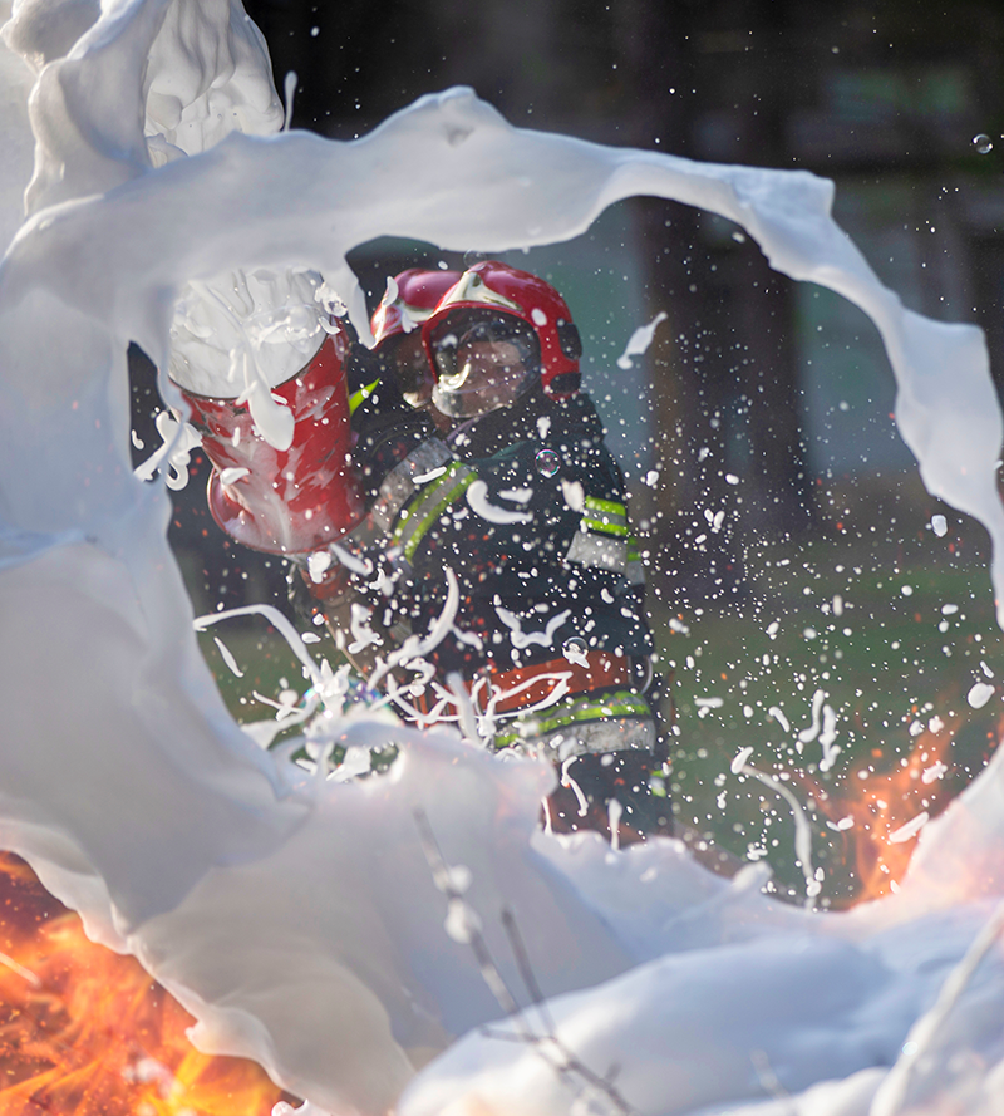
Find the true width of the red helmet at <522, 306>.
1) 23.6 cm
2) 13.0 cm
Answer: 1
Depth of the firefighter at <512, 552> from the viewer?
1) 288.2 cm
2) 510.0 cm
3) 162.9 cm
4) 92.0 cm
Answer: 1
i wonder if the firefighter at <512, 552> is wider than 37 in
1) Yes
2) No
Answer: 2
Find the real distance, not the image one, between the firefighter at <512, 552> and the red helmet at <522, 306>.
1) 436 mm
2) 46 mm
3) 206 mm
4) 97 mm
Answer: 1
